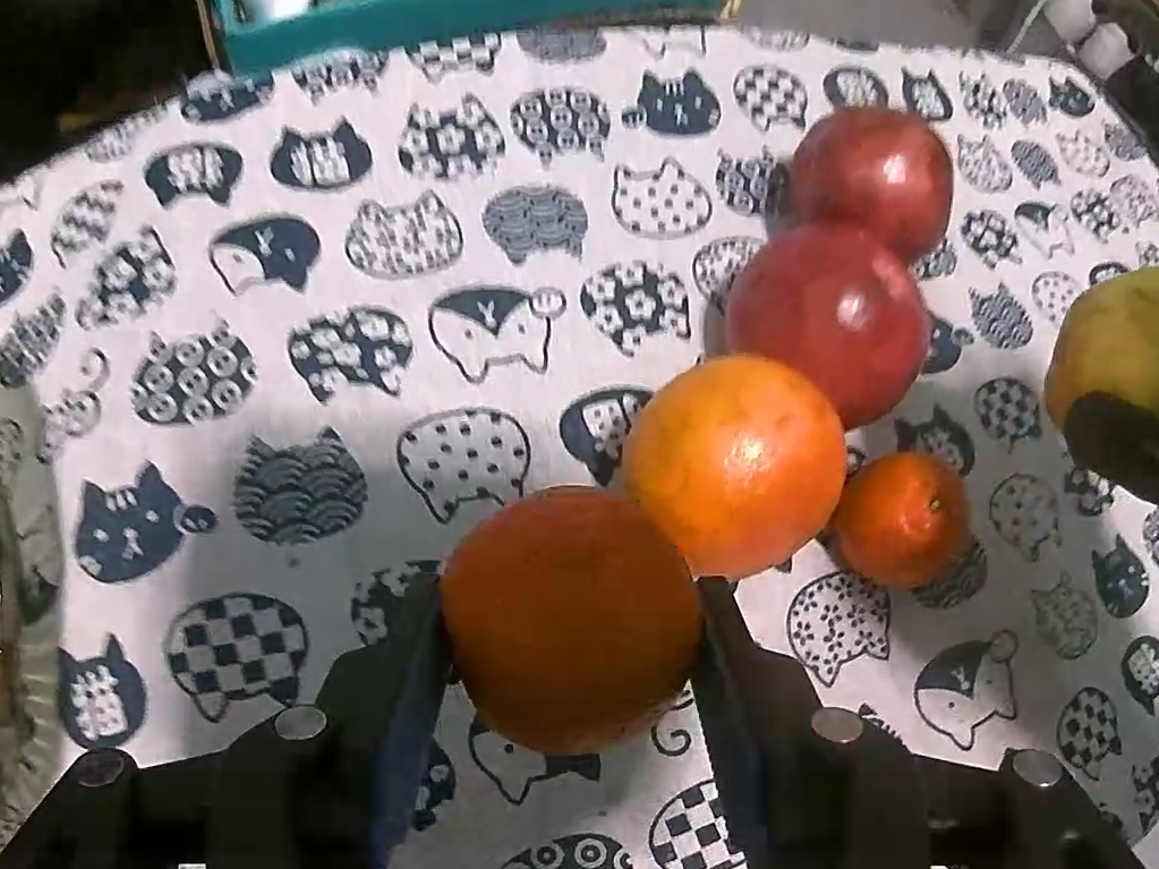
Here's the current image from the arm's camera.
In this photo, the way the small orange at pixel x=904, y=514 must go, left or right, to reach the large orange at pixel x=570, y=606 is left.
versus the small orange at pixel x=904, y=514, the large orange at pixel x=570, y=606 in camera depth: closer
